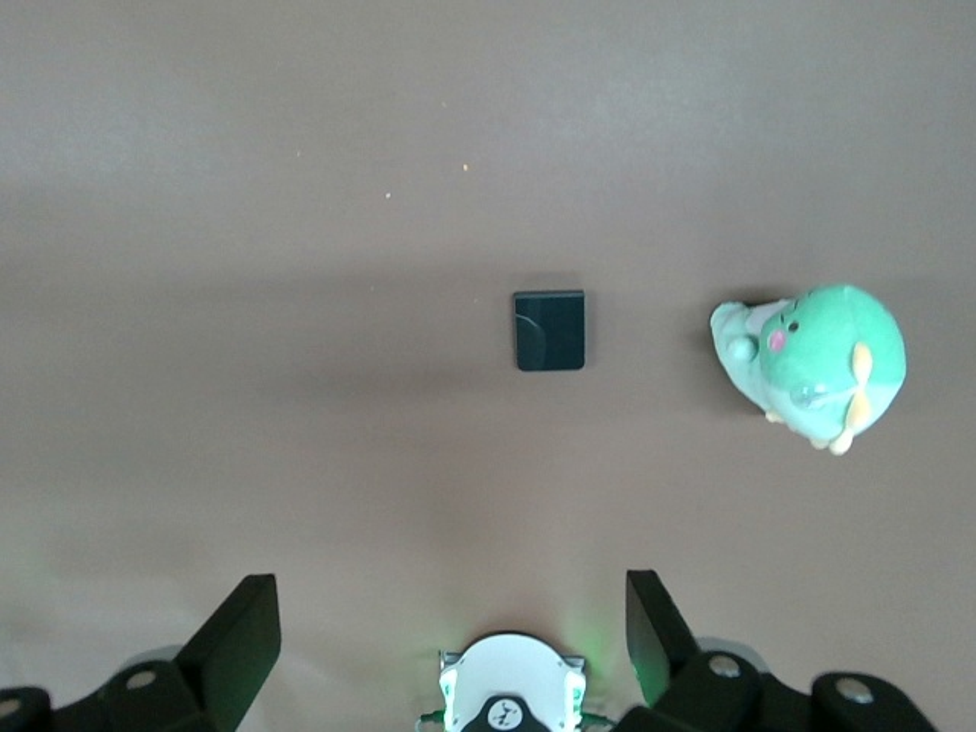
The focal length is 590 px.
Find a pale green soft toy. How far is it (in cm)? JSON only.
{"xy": [818, 357], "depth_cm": 43.8}
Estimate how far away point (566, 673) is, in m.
0.737
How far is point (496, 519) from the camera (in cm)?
69.7
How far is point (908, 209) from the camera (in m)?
0.556
